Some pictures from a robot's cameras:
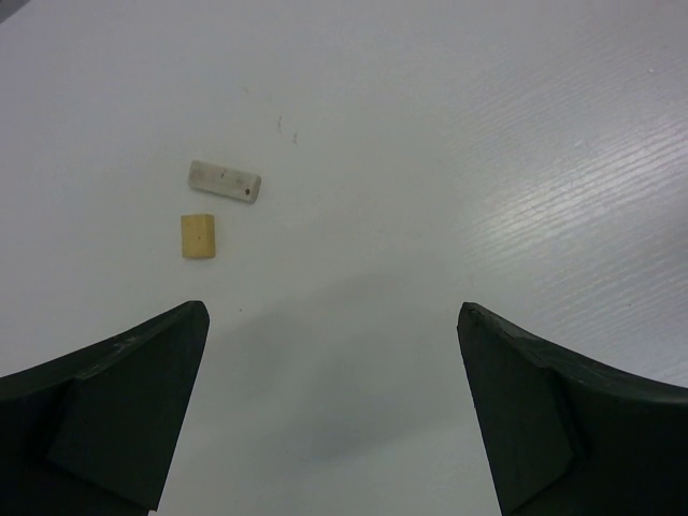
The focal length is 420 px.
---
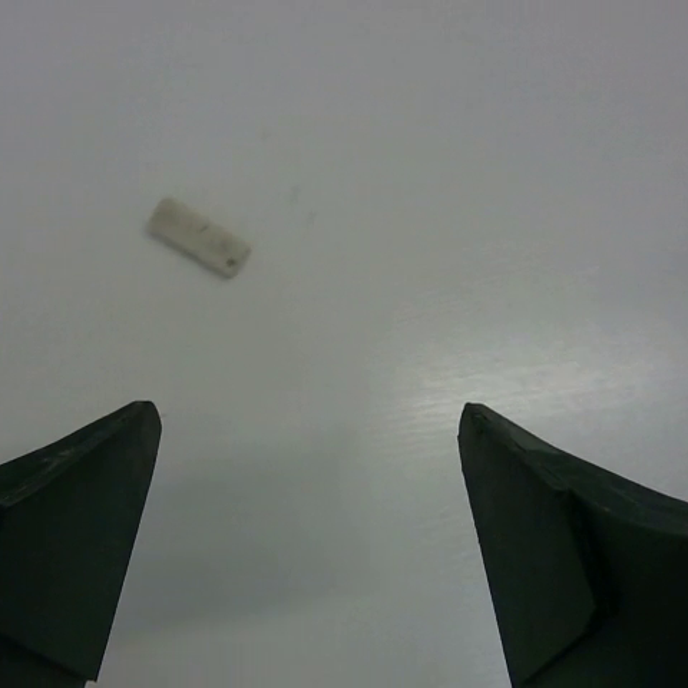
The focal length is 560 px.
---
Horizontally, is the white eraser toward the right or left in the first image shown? left
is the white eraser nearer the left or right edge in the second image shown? left
